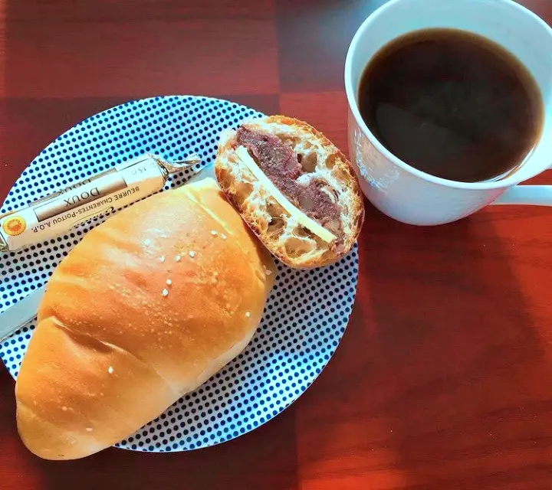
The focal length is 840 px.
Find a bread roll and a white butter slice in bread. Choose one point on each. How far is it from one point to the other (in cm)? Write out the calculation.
Bread roll: at (139, 321), depth ~ 34.3 cm
White butter slice in bread: at (283, 198), depth ~ 37.2 cm
Difference across the image ~ 7.9 cm
Depth difference = 37.2 - 34.3 = 2.9 cm
Total distance = sqrt(difference across the image**2 + depth difference**2) = sqrt(7.9**2 + 2.9**2) = 8.4 cm
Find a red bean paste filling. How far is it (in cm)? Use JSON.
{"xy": [288, 176], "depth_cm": 37.8}
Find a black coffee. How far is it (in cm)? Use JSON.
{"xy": [451, 104], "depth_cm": 35.6}
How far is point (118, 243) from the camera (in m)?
0.353
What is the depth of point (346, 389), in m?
0.389
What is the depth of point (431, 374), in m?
0.394
